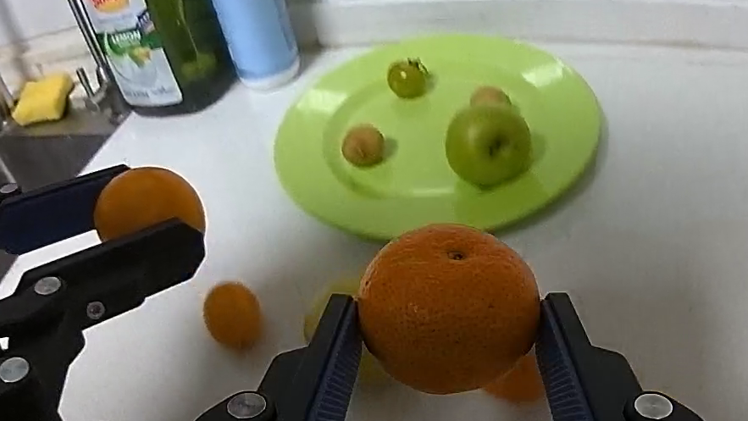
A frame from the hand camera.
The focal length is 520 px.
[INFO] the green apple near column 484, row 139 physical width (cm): 4.9
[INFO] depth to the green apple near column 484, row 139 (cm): 28.9
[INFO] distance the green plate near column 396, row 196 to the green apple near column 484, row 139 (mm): 68
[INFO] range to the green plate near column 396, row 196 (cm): 31.8
